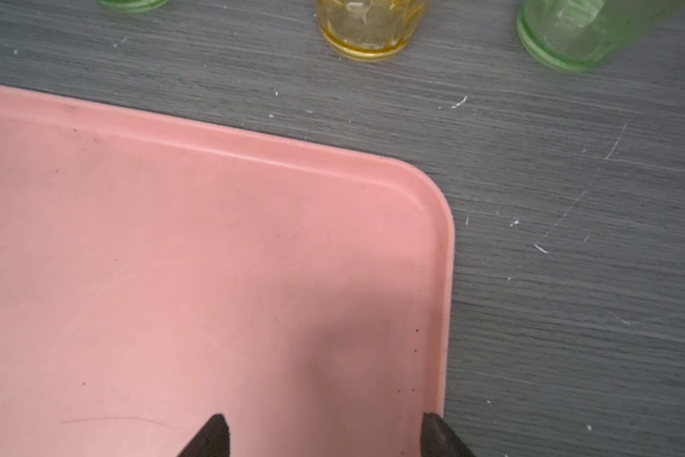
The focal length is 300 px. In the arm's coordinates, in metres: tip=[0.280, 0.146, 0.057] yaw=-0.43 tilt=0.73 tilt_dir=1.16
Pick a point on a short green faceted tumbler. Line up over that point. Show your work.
Short green faceted tumbler: at (580, 17)
Spot straight below the gripper: (327, 400)
Error right in the picture ≈ 0.131 m
Error up in the picture ≈ 0.173 m
Picture right, in the arm's axes = (cos(yaw), sin(yaw)) = (cos(-0.43), sin(-0.43)) = (0.909, -0.417)
Picture up, in the arm's axes = (-sin(yaw), cos(yaw)) = (0.417, 0.909)
Move = error right · picture right + error up · picture up = 0.131 · (0.909, -0.417) + 0.173 · (0.417, 0.909) = (0.191, 0.103) m
Target = tip + move = (0.280, 0.146) + (0.191, 0.103) = (0.471, 0.249) m
Distance to move = √(0.191² + 0.103²) = 0.217 m
Lined up already (within 0.02 m)? 0.217 ≥ 0.02, so no
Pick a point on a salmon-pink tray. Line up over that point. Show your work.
Salmon-pink tray: at (160, 270)
Spot straight below the gripper: (327, 400)
Error right in the picture ≈ -0.081 m
Error up in the picture ≈ 0.054 m
Picture right, in the arm's axes = (cos(yaw), sin(yaw)) = (cos(-0.43), sin(-0.43)) = (0.909, -0.417)
Picture up, in the arm's axes = (-sin(yaw), cos(yaw)) = (0.417, 0.909)
Move = error right · picture right + error up · picture up = -0.081 · (0.909, -0.417) + 0.054 · (0.417, 0.909) = (-0.051, 0.083) m
Target = tip + move = (0.280, 0.146) + (-0.051, 0.083) = (0.229, 0.229) m
Distance to move = √((-0.051)² + 0.083²) = 0.097 m
Lined up already (within 0.02 m)? 0.097 ≥ 0.02, so no
